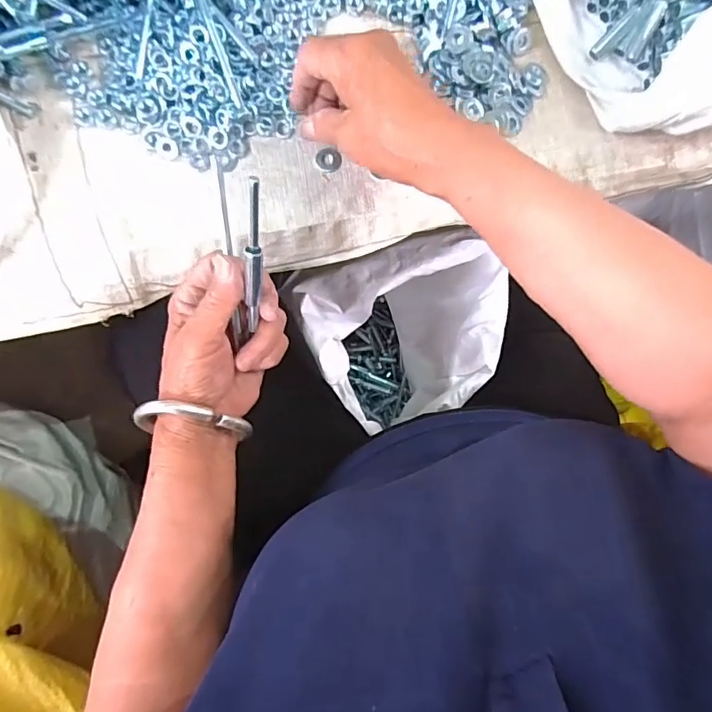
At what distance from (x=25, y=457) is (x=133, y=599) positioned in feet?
0.95

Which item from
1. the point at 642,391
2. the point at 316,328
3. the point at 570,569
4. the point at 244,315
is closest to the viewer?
the point at 570,569

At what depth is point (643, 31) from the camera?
1.322 feet

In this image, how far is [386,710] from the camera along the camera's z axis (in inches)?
7.42

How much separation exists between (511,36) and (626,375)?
29.4 cm

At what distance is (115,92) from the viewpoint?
0.40 m

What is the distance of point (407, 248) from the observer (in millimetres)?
542

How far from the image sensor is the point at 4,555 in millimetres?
419

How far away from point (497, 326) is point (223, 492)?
13.51 inches

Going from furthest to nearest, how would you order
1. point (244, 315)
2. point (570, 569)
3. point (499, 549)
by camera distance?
1. point (244, 315)
2. point (499, 549)
3. point (570, 569)

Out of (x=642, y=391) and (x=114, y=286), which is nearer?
(x=642, y=391)

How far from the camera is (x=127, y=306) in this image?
1.307ft

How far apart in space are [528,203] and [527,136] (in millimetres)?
153

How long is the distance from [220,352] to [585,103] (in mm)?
354

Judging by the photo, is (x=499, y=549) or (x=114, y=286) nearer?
(x=499, y=549)

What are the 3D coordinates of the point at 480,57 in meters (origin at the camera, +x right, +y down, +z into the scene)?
(0.099, -0.229, 0.400)

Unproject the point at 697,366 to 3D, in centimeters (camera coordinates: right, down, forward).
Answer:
(18.3, 0.6, 25.2)

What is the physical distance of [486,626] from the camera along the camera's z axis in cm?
20.5

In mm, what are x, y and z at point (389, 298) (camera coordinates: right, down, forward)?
(48, -72, 664)

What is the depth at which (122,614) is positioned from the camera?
0.32m

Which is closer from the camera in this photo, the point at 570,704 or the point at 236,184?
the point at 570,704

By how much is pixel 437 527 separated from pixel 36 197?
0.36 m

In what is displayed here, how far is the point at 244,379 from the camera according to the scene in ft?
1.27
